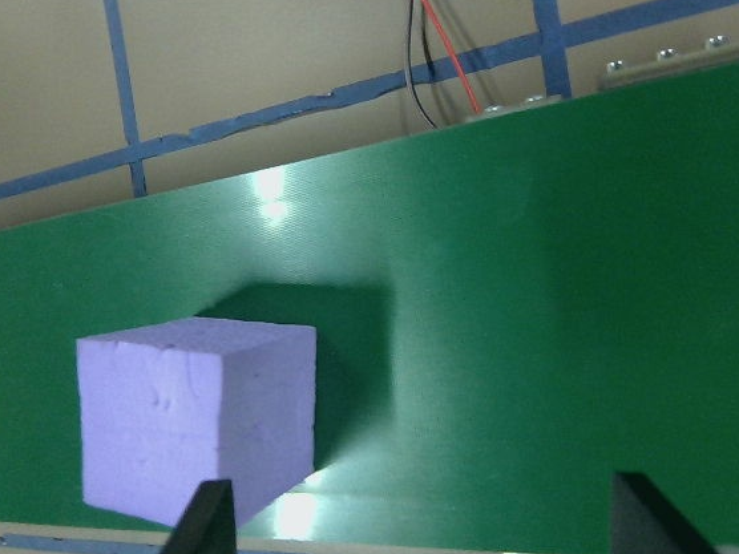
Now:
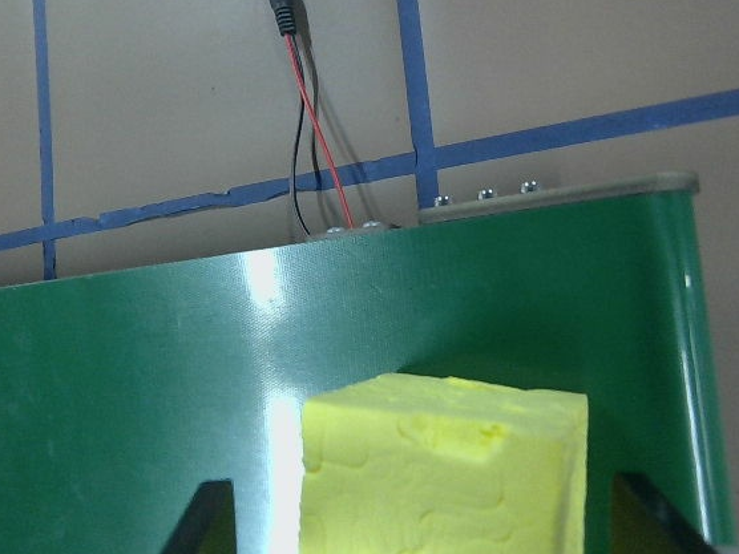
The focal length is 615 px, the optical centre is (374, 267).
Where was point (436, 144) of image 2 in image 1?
[563, 21]
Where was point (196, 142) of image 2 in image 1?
[290, 43]
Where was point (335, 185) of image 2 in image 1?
[457, 73]
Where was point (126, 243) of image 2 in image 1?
[223, 156]
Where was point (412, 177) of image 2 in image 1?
[538, 58]
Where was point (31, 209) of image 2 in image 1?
[111, 130]
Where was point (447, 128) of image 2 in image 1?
[575, 2]
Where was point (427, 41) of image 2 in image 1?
out of view
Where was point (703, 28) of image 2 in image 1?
out of view
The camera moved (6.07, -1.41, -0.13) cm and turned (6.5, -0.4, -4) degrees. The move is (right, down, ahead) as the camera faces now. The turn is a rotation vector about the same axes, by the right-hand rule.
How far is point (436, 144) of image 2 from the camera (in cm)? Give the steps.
In image 1: (563, 21)
Lens distortion: small
Without the rotation = (563, 21) rotated by (-6.5, 0.4, 4) degrees = (575, 111)
Parallax in x = 575 - 436 = 139 px
Pixels from centre = 575 - 374 = 201 px
Depth = (focal length * move right - pixels from centre * move ahead) / parallax = (615 * 6.07 - 201 * (-0.13)) / 139 = (3733.05 - (-26.13)) / 139 = 3759.18 / 139 = 27.0 cm
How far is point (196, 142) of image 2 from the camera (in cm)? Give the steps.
In image 1: (290, 43)
Lens distortion: small
Without the rotation = (290, 43) rotated by (-6.5, 0.4, 4) degrees = (310, 114)
Parallax in x = 310 - 196 = 114 px
Pixels from centre = 310 - 374 = -64 px
Depth = (focal length * move right - pixels from centre * move ahead) / parallax = (615 * 6.07 - (-64) * (-0.13)) / 114 = (3733.05 - 8.32) / 114 = 3724.73 / 114 = 32.7 cm
